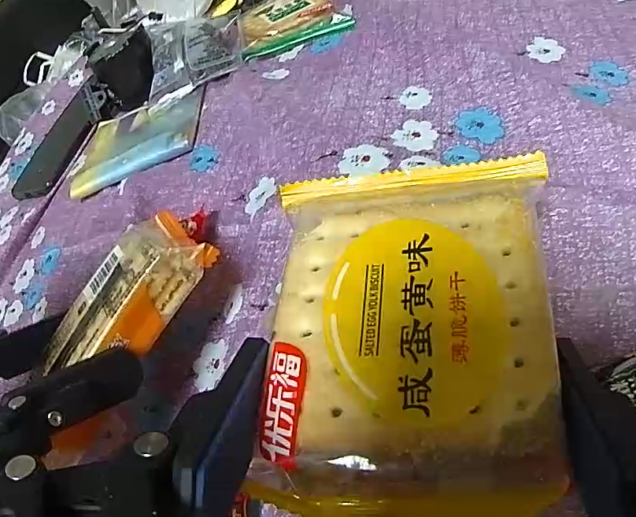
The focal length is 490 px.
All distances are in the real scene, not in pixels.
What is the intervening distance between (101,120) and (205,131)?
13.7 centimetres

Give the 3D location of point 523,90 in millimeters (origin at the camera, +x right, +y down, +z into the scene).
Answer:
(101, -85, 217)

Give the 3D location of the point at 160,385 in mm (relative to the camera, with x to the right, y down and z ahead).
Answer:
(-70, 56, 201)

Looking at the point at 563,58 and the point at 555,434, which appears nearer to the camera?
the point at 555,434

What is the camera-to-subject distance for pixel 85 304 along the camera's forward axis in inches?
7.42

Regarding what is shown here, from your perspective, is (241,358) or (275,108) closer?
(241,358)

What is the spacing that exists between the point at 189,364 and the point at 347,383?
11.8 centimetres

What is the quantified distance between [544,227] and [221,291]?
0.139m

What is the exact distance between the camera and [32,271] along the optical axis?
0.976 ft

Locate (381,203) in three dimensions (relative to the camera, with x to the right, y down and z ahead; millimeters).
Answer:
(17, -15, 131)

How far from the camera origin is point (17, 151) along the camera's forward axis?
41.0cm

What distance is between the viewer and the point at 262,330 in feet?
0.615

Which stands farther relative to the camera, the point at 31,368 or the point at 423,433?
the point at 31,368

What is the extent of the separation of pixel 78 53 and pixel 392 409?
3.907ft

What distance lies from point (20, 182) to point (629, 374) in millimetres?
454

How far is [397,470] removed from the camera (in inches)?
3.54

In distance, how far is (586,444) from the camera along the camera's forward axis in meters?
0.076

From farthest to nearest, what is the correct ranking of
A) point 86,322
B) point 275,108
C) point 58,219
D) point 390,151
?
point 58,219
point 275,108
point 390,151
point 86,322

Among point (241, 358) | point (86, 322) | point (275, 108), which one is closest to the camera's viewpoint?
point (241, 358)

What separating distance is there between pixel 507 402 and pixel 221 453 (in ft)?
0.187

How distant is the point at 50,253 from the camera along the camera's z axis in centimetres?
29.7

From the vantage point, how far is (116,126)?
0.351 m

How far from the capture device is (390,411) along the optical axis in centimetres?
9.7
